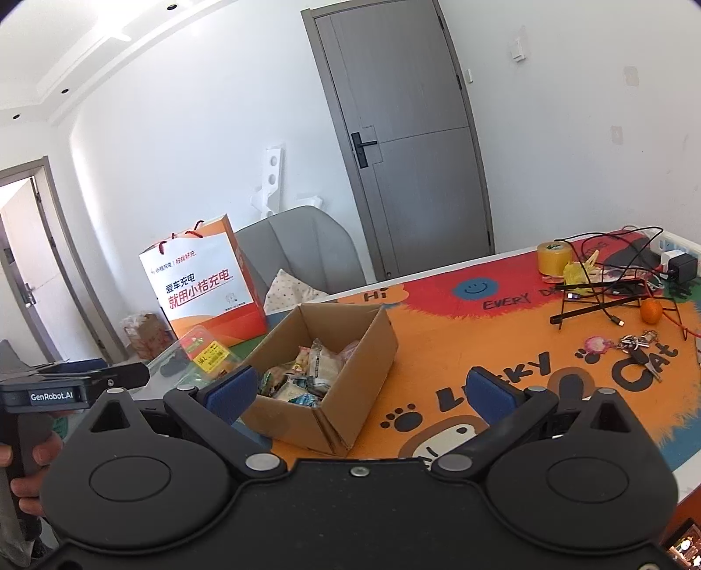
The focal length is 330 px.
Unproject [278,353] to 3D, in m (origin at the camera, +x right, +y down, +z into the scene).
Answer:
(-0.122, 0.096, 0.475)

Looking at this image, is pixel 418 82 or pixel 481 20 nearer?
pixel 481 20

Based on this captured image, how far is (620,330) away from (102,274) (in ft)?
10.686

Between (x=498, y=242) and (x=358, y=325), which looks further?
(x=498, y=242)

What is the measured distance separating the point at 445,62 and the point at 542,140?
1.021m

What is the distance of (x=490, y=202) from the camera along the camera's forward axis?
6.589 feet

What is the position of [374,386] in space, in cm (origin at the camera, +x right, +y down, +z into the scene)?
(1.9, 12.4, 40.9)

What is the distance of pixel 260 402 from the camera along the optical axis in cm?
34.9

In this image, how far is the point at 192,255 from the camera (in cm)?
59.3

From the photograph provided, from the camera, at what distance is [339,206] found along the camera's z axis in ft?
6.808

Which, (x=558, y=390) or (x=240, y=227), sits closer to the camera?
(x=558, y=390)

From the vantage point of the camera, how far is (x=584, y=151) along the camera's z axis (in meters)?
0.834

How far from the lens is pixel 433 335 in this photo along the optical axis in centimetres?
53.6

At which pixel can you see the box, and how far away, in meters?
(334, 421), 0.325 meters

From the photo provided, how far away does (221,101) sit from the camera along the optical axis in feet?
5.755

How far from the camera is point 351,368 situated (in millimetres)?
366

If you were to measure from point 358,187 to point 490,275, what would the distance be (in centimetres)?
152.3

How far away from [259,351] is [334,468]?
0.409m
